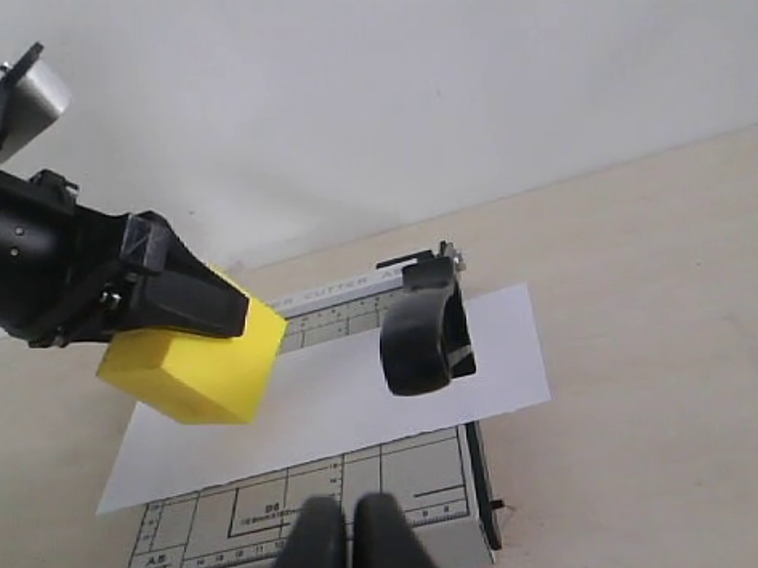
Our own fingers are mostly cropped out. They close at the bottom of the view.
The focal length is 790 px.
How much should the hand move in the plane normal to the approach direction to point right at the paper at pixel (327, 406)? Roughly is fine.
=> Aligning the claw with the paper at pixel (327, 406) in the gripper frame takes 1 cm to the left and 12 cm down.
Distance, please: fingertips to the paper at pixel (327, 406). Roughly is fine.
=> The gap from the gripper tips to the paper is around 32 cm.
